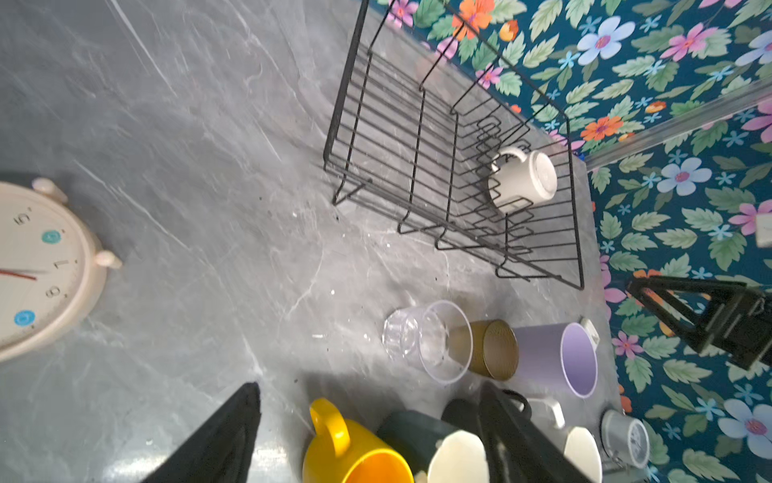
range to the lilac tumbler located at column 559, row 361	33.7 centimetres
the lilac tumbler located at column 559, row 361 major axis length	10.6 centimetres
camera depth of the white mug located at column 524, row 182	44.3 centimetres
